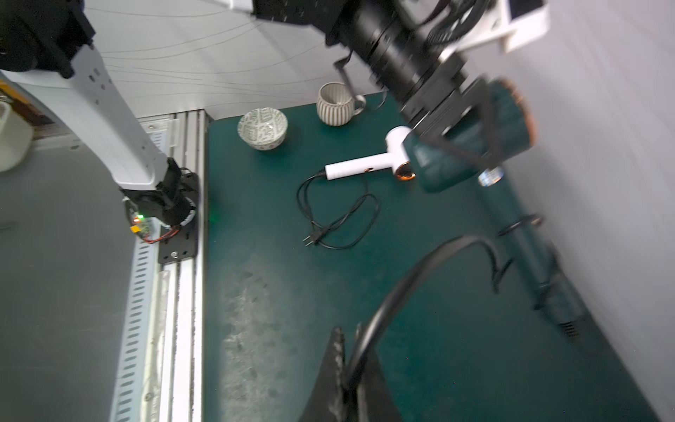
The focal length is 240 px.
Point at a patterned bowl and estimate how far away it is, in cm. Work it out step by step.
Pixel: (263, 123)
Edge pixels: (248, 144), (280, 111)
Apparent size = sqrt((280 - 248)**2 + (144 - 111)**2) = 46 px
Actual size ~ 11.6 cm
Distance = focal length * actual size / apparent size = 240 * 11.6 / 46 = 60.5 cm
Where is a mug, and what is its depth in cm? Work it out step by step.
Pixel: (336, 103)
Edge pixels: (318, 93), (353, 115)
Apparent size = sqrt((353 - 318)**2 + (115 - 93)**2) = 41 px
Actual size ~ 11.0 cm
Distance = focal length * actual size / apparent size = 240 * 11.0 / 41 = 64.4 cm
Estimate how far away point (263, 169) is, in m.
0.608
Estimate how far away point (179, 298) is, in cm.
45.0
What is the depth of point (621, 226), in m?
0.424
